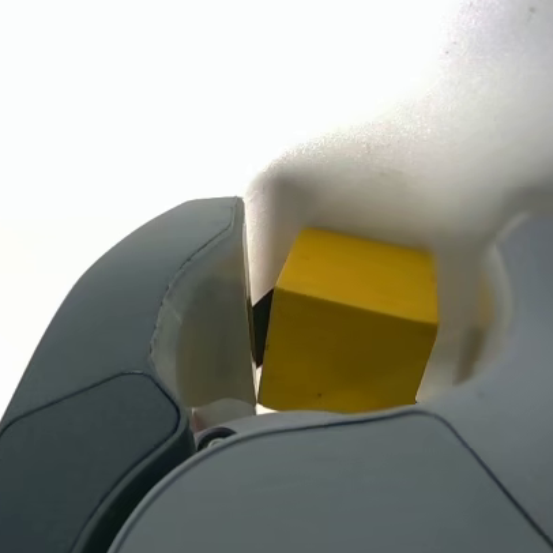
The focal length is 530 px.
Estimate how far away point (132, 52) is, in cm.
15.8
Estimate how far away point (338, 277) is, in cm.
13.9
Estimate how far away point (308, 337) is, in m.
0.135
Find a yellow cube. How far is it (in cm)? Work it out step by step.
Location: (350, 335)
Opposite edges: (270, 314), (433, 345)
Span in pixels = √((433 − 270)² + (345 − 314)²) = 166 px
Actual span ≈ 4.0 cm
Depth = focal length × actual span ÷ span in pixels = 530 × 4.0 ÷ 166 = 12.8 cm
